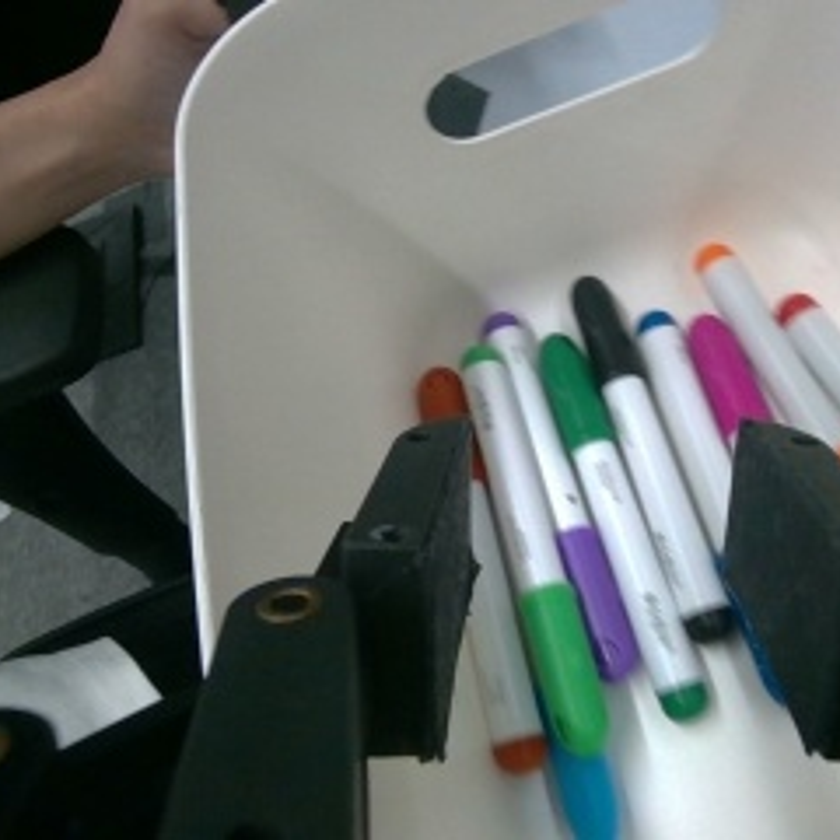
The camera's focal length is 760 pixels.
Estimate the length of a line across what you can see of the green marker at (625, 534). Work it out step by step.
True span ≈ 13.1 cm
Edge pixels: (551, 336), (693, 716)
Span in pixels = sqrt((693 - 551)^2 + (716 - 336)^2) = 406 px
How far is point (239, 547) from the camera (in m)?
0.130
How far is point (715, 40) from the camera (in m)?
0.212
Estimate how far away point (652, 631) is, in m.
0.224
